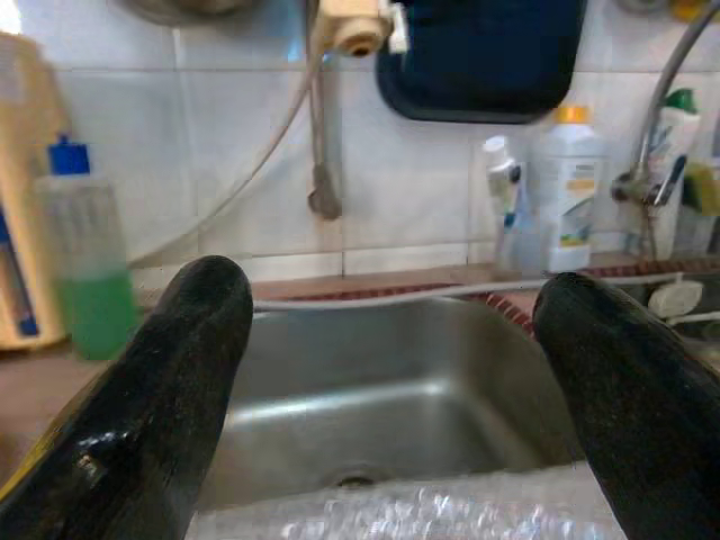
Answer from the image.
### Does the bubble wrap at pixel (428, 512) fall at a range of less than 0.43 m from the camera?
Yes

### Estimate, in the real 3D scene, the distance from the spot at (77, 187) to the bubble wrap at pixel (428, 512). Use meters.
0.368 m

### Does the gap between the lens and the spot at (244, 232) exceed 1.1 m?
No

### What depth would a depth sensor at the camera report for the spot at (464, 129) (meters)?
0.620 m

### Which is nearer to us in this shot, the spot at (189, 271) or the spot at (417, 122)?
The spot at (189, 271)

